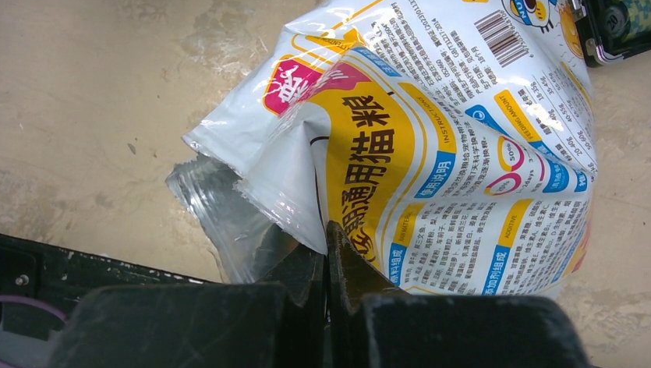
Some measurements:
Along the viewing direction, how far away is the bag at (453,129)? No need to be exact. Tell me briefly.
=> The bag at (453,129) sits 16cm from the camera.
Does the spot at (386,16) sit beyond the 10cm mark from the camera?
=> Yep
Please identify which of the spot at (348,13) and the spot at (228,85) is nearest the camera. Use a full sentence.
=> Comparing the spot at (348,13) and the spot at (228,85), the smaller distance from the camera belongs to the spot at (348,13).
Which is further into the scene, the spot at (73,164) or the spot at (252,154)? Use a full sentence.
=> Measured from the camera, the farther of the spot at (73,164) and the spot at (252,154) is the spot at (73,164).
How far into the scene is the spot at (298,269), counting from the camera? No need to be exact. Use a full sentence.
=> Judging by eye, the spot at (298,269) is 9cm from the camera.
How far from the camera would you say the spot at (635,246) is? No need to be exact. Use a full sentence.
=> The spot at (635,246) has a depth from the camera of 34cm.
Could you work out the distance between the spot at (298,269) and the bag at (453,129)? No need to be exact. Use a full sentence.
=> The spot at (298,269) and the bag at (453,129) sit about 11cm from each other.
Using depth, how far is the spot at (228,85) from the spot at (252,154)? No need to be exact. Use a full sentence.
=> A straight line from the spot at (228,85) to the spot at (252,154) would be 22cm long.
